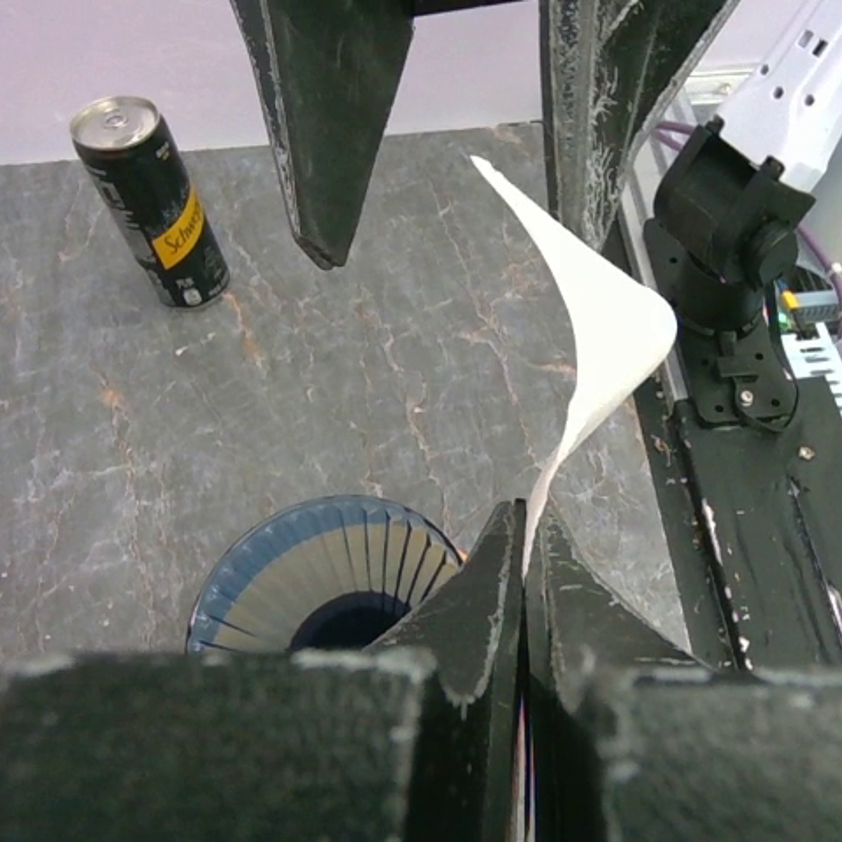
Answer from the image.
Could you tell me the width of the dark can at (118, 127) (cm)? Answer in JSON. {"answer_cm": 5.4}
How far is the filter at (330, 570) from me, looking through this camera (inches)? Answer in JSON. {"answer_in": 11.7}
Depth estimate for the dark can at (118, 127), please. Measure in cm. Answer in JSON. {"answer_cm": 46.5}
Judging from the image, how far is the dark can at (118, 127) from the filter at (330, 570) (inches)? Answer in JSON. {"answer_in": 13.5}
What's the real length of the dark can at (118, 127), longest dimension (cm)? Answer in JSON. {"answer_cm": 14.7}
